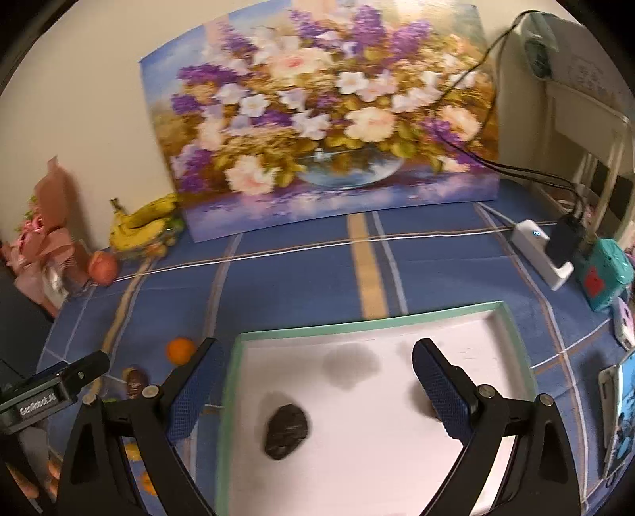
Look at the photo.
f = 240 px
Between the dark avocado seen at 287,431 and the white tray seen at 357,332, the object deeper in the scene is the white tray.
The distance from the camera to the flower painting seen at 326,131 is 32 centimetres.
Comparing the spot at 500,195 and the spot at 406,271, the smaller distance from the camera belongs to the spot at 406,271.
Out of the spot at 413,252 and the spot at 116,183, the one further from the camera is the spot at 116,183.
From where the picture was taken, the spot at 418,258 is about 30 centimetres away.
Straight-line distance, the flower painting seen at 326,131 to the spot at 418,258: 23 centimetres.
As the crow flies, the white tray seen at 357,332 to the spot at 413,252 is 14 centimetres.
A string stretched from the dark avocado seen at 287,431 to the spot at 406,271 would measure 22 centimetres.
